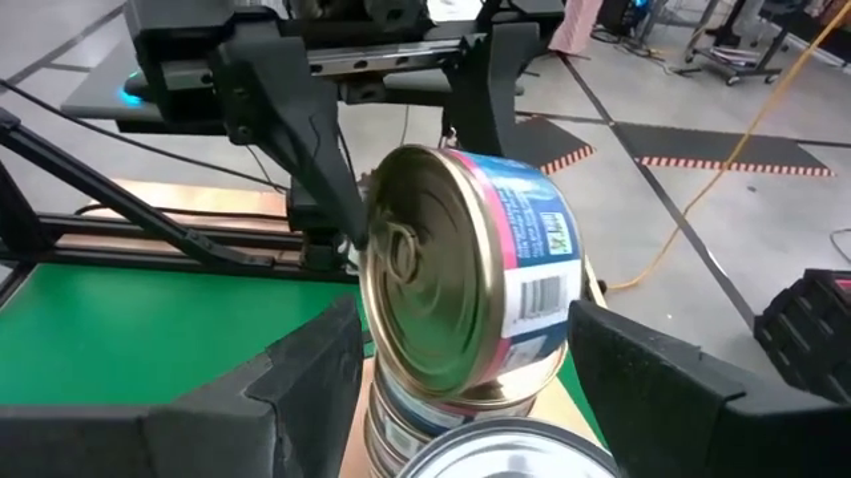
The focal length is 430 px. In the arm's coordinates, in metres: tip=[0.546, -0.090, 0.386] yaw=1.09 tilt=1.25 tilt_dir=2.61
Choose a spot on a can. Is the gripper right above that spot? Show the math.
Can: at (471, 256)
Spot straight below the gripper: (455, 365)
Offset right in the image: about 0.000 m
Offset up in the image: about 0.016 m
Image right, in the arm's axes = (cos(yaw), sin(yaw)) = (cos(1.09), sin(1.09)) = (0.462, 0.887)
Image up, in the arm's axes = (-sin(yaw), cos(yaw)) = (-0.887, 0.462)
Move = offset right * image right + offset up * image up = 0.000 * (0.462, 0.887) + 0.016 * (-0.887, 0.462) = (-0.014, 0.007) m
New position = tip + move = (0.546, -0.090) + (-0.014, 0.007) = (0.532, -0.083) m
Distance to move = sqrt((-0.014)^2 + 0.007^2) = 0.016 m
Lined up (within 0.02 m)? 0.016 < 0.02, so yes
